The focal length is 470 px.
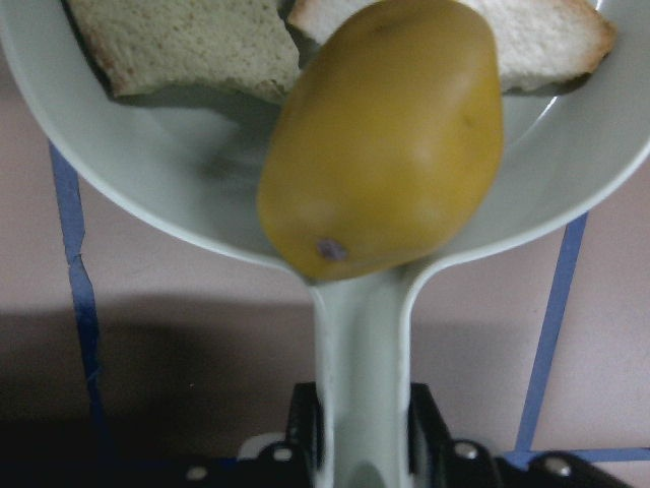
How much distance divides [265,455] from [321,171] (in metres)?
0.07

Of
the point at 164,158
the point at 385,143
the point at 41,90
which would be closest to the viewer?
the point at 385,143

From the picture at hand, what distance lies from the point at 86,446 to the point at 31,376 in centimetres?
5.0

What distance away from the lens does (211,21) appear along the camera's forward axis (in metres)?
0.16

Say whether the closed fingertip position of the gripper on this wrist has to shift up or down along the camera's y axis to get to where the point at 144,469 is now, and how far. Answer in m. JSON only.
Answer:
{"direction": "down", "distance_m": 0.069}

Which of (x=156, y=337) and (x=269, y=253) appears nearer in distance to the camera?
(x=269, y=253)

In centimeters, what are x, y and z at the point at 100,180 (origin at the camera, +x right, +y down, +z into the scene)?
(-6.8, -1.9, 14.1)

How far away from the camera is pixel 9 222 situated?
214mm

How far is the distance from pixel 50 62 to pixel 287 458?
5.48 inches

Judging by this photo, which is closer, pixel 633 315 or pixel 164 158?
pixel 164 158

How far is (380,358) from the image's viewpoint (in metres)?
0.15

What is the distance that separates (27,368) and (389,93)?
23.1 cm

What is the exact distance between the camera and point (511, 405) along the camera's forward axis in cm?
26.5

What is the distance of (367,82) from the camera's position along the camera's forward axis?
0.12 metres

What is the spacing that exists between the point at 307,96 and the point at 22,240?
0.544ft

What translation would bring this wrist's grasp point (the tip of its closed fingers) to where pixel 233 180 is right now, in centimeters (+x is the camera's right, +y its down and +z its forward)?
(-5.1, -8.4, 3.8)

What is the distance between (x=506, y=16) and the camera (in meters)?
0.17

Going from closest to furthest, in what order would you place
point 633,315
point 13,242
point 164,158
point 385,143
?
point 385,143 < point 164,158 < point 13,242 < point 633,315

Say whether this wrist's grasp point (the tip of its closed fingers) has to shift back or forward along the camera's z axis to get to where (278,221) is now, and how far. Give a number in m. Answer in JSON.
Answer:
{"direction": "back", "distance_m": 0.025}

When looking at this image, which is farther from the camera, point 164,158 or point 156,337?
point 156,337

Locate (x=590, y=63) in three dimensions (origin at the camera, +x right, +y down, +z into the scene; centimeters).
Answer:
(9.8, -6.7, 17.6)

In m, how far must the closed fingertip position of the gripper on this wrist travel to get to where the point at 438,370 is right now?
0.11

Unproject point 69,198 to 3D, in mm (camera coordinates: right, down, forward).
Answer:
(-116, -20, 212)

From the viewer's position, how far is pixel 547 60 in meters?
0.17

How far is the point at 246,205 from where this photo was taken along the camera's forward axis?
182mm

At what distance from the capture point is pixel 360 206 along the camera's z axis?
11.8cm
